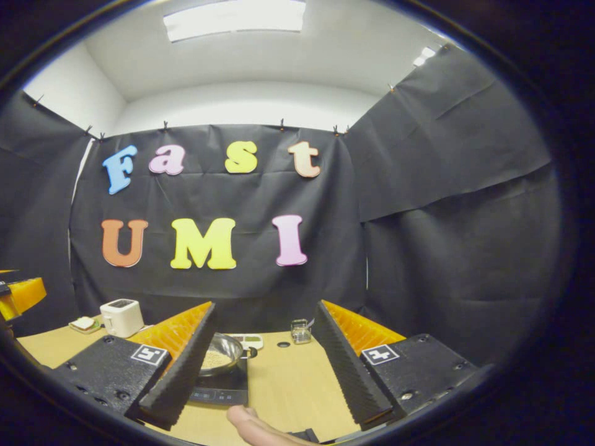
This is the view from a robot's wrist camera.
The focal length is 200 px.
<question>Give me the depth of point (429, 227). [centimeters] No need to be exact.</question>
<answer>70 centimeters.</answer>
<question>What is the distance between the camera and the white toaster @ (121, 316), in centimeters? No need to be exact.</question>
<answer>49 centimeters.</answer>
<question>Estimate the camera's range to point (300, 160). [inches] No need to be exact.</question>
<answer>49 inches.</answer>
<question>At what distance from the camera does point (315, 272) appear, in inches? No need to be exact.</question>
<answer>43 inches.</answer>
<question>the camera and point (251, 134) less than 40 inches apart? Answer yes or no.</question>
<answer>No.</answer>
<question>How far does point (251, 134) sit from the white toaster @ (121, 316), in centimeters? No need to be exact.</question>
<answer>146 centimeters.</answer>
